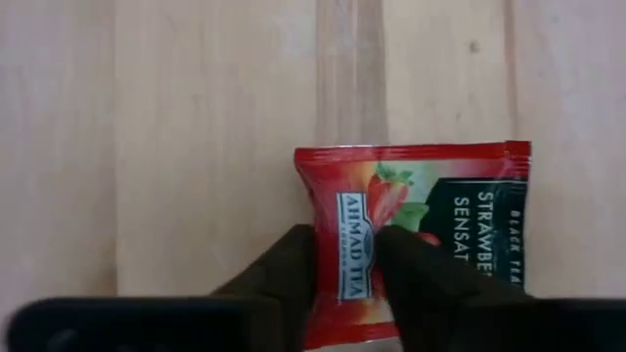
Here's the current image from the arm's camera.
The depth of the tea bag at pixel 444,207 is 9.0 cm.
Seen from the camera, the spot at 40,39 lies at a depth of 9.6 cm.
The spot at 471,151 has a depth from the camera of 9.0 cm.
